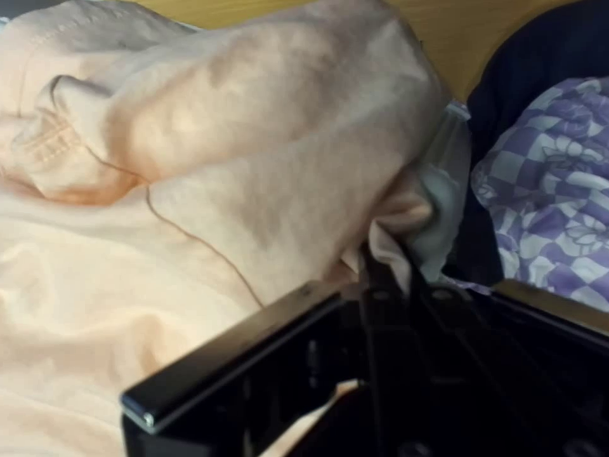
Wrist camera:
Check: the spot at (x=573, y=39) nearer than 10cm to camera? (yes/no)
No.
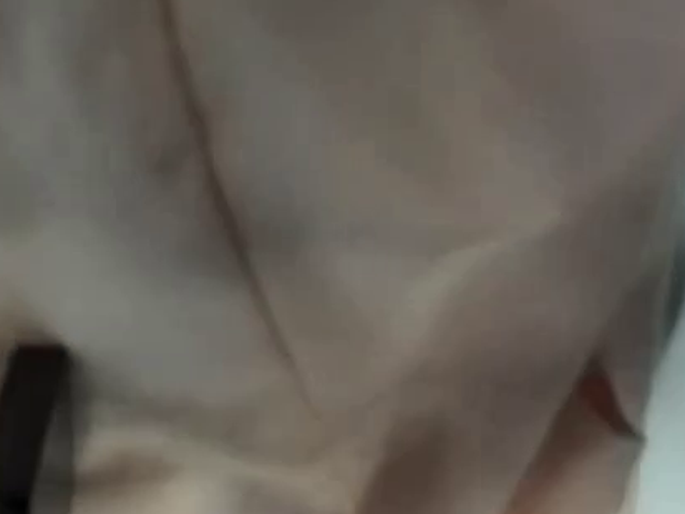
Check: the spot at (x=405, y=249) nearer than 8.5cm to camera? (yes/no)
No.
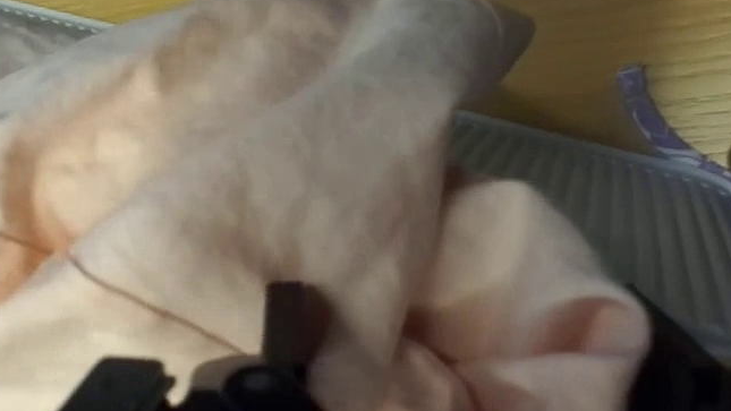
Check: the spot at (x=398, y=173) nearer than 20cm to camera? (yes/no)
Yes.
